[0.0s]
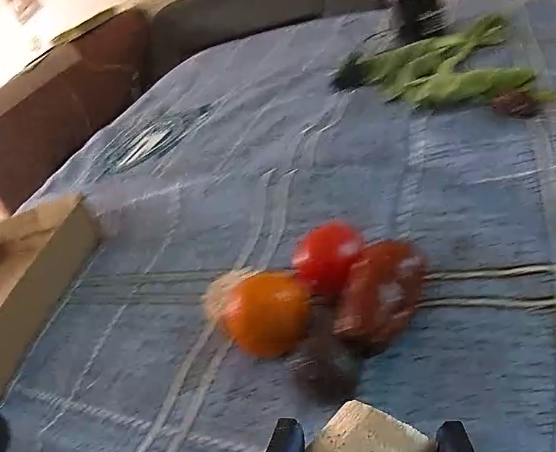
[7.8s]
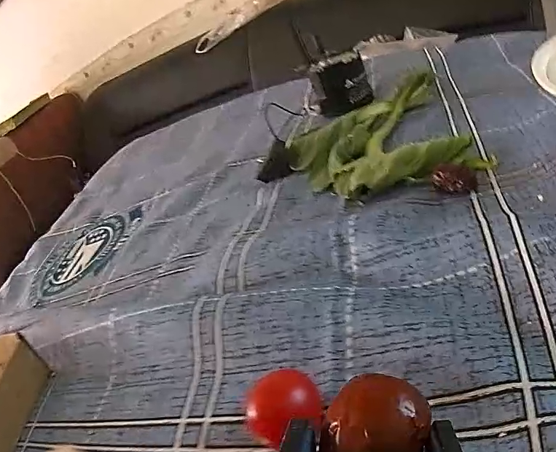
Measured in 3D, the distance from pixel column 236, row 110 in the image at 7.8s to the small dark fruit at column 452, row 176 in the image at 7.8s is 43 centimeters.
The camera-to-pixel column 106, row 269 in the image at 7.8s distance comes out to 38 centimeters.
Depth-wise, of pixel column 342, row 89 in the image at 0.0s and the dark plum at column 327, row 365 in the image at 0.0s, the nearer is the dark plum at column 327, row 365 in the image at 0.0s.
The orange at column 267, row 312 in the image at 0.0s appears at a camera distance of 16 centimeters.
